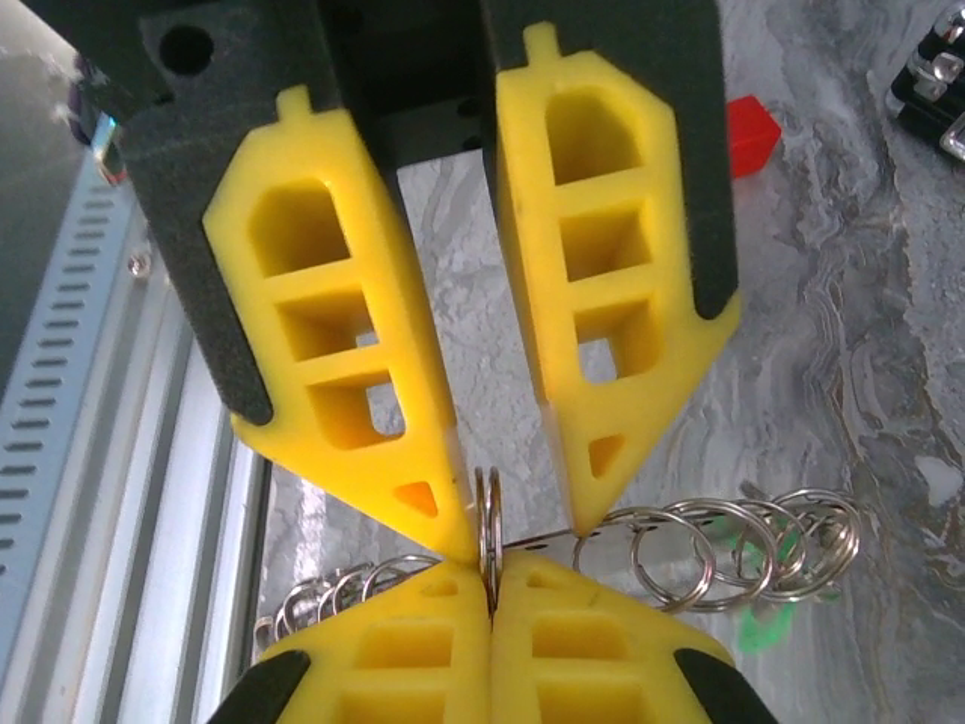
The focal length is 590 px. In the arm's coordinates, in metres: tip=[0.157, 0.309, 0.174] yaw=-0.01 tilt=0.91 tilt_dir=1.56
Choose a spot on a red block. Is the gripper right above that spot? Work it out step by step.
Red block: pixel (756, 131)
Where the gripper would land: (493, 630)
Error right in the picture ≈ 0.139 m
Error up in the picture ≈ 0.225 m
Picture right, in the arm's axes = (cos(yaw), sin(yaw)) = (cos(-0.01), sin(-0.01)) = (1.000, -0.010)
Picture up, in the arm's axes = (-sin(yaw), cos(yaw)) = (0.010, 1.000)
Move = error right × picture right + error up × picture up = 0.139 × (1.000, -0.010) + 0.225 × (0.010, 1.000) = (0.141, 0.224) m
Goal = tip + move = (0.157, 0.309) + (0.141, 0.224) = (0.298, 0.533) m
Distance to move = √(0.141² + 0.224²) = 0.265 m
Lined up (within 0.02 m)? 0.265 ≥ 0.02, so no
